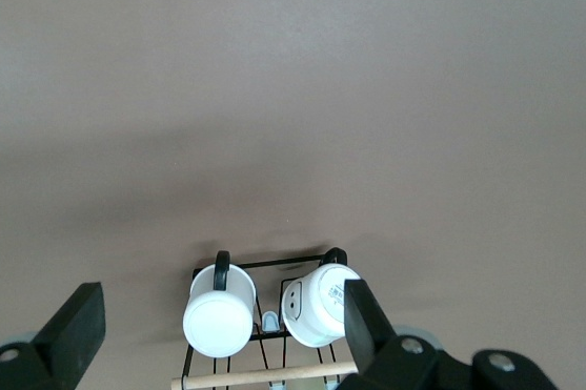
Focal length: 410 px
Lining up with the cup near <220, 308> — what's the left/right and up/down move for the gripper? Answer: Left 1.0 inches / down 7.4 inches.
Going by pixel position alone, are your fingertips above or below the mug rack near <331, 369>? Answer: Above.
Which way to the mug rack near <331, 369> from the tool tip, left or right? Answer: Right.
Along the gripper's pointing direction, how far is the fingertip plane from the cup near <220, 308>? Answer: 12.5 inches.
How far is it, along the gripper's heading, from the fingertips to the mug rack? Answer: 12.8 inches.
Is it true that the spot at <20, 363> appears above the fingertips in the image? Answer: No.
